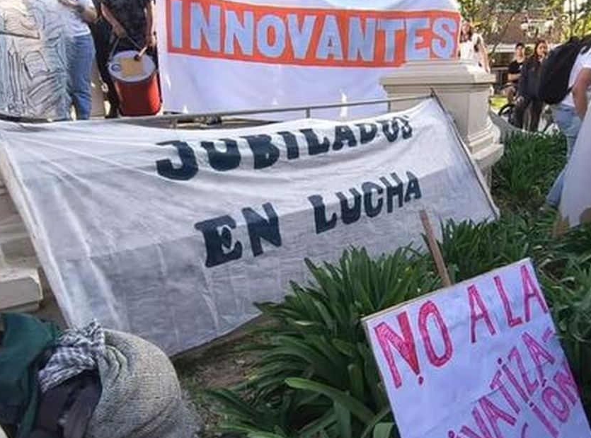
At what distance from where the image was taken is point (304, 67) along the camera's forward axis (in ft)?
18.8

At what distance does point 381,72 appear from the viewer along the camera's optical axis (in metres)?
5.94

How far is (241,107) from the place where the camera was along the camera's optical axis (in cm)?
576

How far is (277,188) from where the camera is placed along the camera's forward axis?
3184mm

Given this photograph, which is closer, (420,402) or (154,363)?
(420,402)

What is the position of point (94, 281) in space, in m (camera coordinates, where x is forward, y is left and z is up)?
(2.52, 0.91, -0.29)

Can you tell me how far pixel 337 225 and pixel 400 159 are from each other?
851 millimetres

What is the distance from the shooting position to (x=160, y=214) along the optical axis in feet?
9.04

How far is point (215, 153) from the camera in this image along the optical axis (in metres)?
2.99

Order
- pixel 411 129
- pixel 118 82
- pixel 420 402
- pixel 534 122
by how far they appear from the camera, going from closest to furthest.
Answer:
1. pixel 420 402
2. pixel 411 129
3. pixel 118 82
4. pixel 534 122

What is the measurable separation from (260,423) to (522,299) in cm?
109

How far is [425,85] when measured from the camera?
15.1 ft

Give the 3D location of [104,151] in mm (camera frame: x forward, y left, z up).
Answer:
(2699, 911, 317)

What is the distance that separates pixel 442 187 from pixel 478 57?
18.8ft

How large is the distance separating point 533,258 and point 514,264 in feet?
5.03

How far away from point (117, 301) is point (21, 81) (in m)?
3.01

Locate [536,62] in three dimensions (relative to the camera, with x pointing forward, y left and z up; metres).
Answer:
(10.32, -4.72, 3.05)

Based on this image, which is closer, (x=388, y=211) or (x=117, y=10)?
(x=388, y=211)

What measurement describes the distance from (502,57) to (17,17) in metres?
42.4

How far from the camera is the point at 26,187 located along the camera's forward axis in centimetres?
247

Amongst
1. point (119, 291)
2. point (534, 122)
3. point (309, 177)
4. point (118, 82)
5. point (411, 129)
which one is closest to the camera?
point (119, 291)

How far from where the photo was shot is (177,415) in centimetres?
196

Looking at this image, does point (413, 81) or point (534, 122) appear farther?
point (534, 122)
